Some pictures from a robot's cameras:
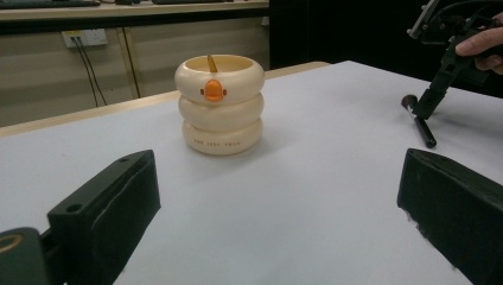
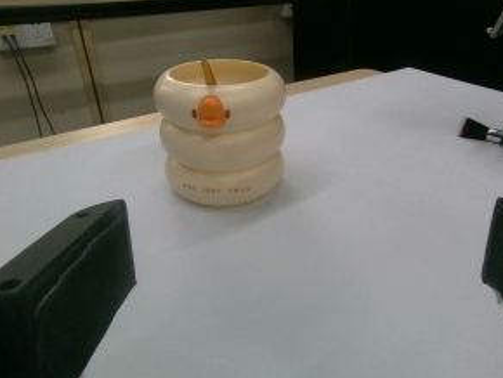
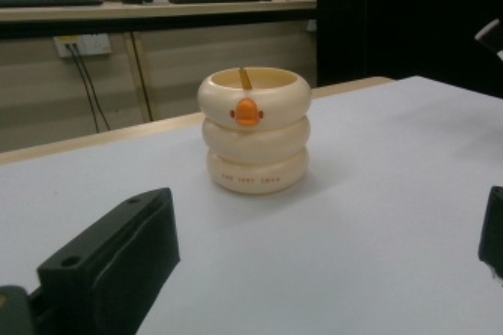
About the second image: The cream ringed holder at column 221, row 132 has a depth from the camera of 10.7 in.
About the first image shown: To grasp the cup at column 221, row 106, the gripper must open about 3.8 in.
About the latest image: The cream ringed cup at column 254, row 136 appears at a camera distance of 10.7 in.
